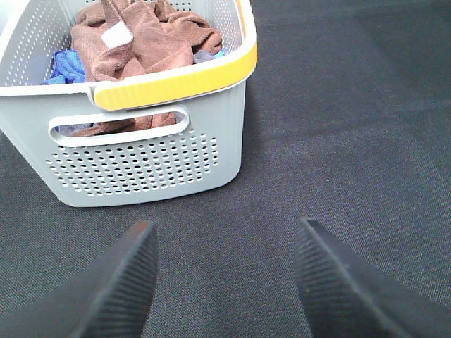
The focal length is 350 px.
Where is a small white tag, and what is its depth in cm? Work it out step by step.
Location: (118, 35)
Endpoints: (105, 44), (128, 29)
Apparent size = sqrt((128 - 105)^2 + (44 - 29)^2) = 27 px
True size: about 3.5 cm
Depth = focal length * true size / apparent size = 350 * 3.5 / 27 = 45.4 cm
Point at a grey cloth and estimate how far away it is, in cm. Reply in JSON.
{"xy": [347, 149], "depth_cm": 46.4}
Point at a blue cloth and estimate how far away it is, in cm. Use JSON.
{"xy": [69, 68], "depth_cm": 47.6}
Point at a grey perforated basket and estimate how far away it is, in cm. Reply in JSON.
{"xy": [192, 156], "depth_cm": 36.6}
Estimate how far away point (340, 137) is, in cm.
47.8
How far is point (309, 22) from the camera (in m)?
0.673
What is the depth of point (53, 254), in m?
0.386
